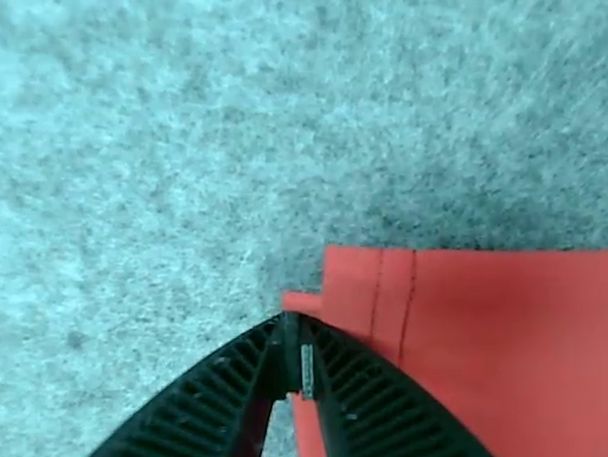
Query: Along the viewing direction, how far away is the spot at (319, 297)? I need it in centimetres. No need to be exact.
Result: about 11 centimetres
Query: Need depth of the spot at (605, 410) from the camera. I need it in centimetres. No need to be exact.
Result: about 12 centimetres
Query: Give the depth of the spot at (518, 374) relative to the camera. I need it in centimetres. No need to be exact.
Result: about 12 centimetres
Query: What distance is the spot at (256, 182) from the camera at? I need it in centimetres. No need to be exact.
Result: about 10 centimetres
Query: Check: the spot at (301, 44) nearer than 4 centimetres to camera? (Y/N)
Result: N
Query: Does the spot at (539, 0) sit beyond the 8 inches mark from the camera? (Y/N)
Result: N
